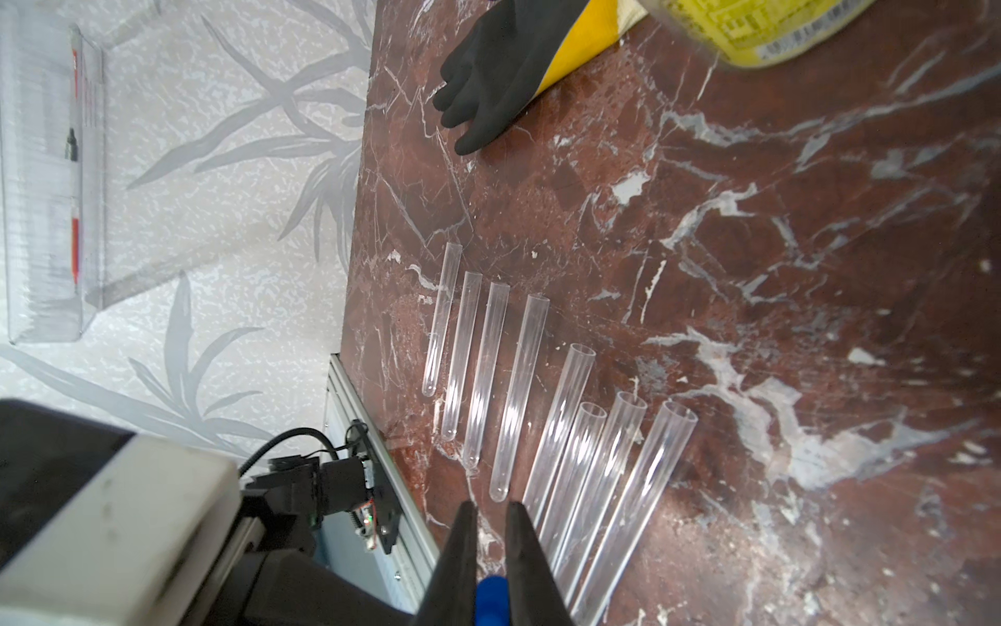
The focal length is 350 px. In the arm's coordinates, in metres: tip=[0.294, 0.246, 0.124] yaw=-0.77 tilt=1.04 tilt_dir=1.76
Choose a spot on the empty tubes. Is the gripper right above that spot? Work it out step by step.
Empty tubes: at (522, 386)
Spot straight below the gripper: (695, 442)
Gap right in the picture: about -0.119 m
Gap up in the picture: about 0.011 m
Picture right, in the arm's axes = (cos(yaw), sin(yaw)) = (cos(-0.77), sin(-0.77)) = (0.718, -0.696)
Picture up, in the arm's axes = (-sin(yaw), cos(yaw)) = (0.696, 0.718)
Move = gap right * picture right + gap up * picture up = -0.119 * (0.718, -0.696) + 0.011 * (0.696, 0.718) = (-0.078, 0.091) m
Target = tip + move = (0.294, 0.246) + (-0.078, 0.091) = (0.216, 0.337) m
Length of the move = sqrt((-0.078)^2 + 0.091^2) = 0.120 m
Lined up (within 0.02 m)? 0.120 >= 0.02, so no
